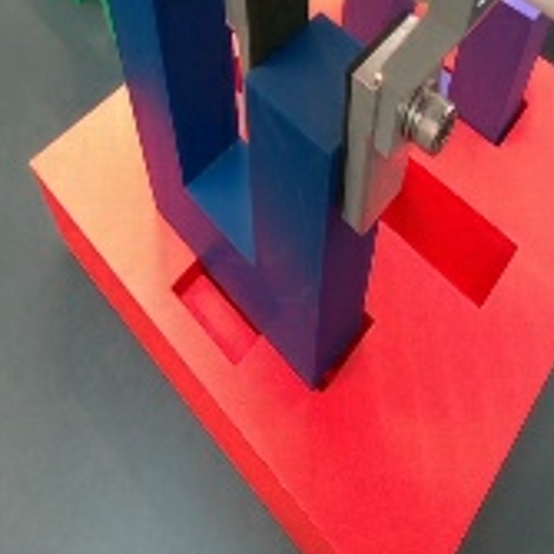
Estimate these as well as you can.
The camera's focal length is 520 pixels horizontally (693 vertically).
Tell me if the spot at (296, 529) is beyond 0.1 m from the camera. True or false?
true

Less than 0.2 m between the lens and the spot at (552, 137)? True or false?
false

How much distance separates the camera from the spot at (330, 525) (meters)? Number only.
0.183

